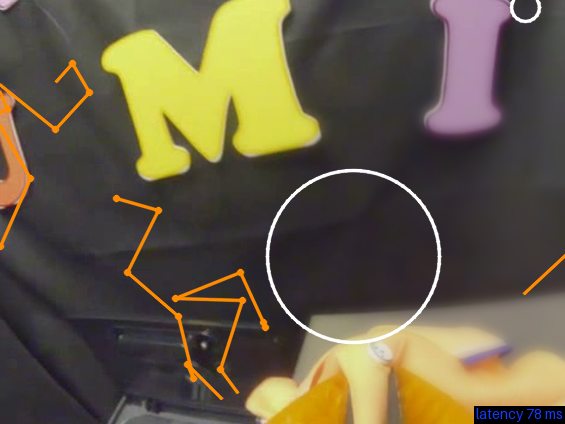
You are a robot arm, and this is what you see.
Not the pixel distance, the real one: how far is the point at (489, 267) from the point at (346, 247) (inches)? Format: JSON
{"estimate_in": 11.4}

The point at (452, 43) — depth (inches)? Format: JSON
{"estimate_in": 20.5}

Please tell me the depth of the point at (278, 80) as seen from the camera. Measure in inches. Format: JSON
{"estimate_in": 23.0}

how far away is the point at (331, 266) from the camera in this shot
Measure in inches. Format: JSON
{"estimate_in": 29.4}

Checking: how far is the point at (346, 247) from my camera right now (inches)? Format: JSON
{"estimate_in": 28.5}

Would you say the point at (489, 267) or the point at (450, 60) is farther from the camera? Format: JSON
{"estimate": "point at (489, 267)"}

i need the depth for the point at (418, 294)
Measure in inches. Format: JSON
{"estimate_in": 29.4}

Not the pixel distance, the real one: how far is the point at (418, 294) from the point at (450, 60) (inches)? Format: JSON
{"estimate_in": 20.5}

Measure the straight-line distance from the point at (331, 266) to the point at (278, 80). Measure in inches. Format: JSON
{"estimate_in": 15.9}

